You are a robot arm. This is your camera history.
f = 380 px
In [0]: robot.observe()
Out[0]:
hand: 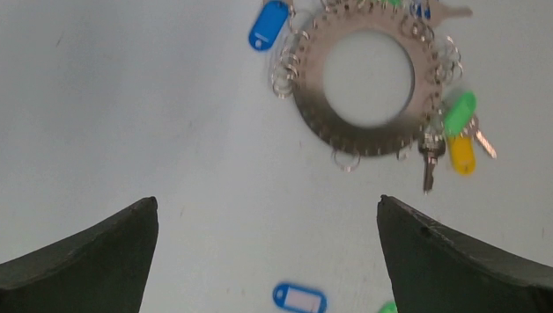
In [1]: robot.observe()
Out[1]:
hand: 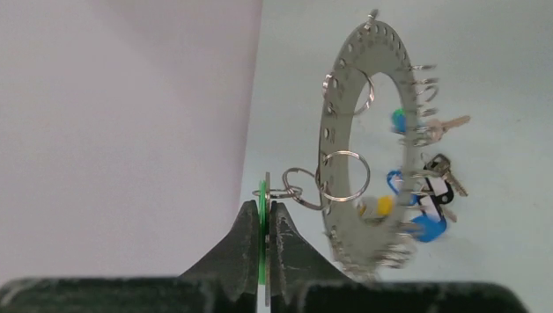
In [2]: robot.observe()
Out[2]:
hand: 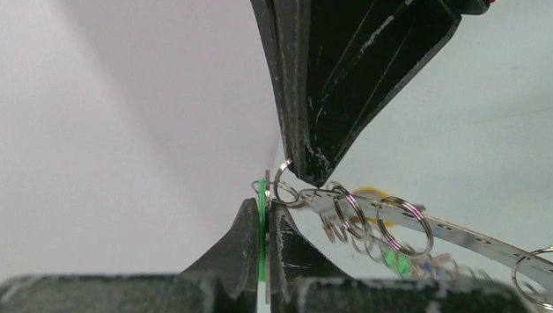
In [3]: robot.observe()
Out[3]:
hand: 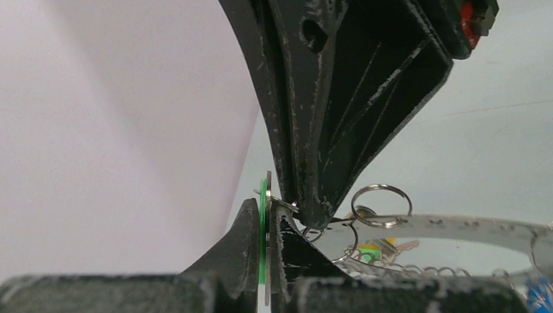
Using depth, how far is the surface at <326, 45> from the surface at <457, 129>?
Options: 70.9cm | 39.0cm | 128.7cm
39.0cm
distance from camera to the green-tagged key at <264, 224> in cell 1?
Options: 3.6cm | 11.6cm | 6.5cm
11.6cm
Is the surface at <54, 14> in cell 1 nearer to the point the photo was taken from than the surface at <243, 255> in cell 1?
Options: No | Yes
No
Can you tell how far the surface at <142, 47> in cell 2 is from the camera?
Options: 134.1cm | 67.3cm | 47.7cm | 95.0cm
67.3cm
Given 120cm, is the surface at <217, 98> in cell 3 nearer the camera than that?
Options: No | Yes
Yes
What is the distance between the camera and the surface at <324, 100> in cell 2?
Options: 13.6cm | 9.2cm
13.6cm
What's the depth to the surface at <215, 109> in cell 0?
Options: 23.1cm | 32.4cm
32.4cm
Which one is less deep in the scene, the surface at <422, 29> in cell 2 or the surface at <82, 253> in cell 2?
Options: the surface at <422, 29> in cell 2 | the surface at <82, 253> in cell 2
the surface at <422, 29> in cell 2
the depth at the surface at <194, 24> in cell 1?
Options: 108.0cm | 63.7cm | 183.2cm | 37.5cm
63.7cm
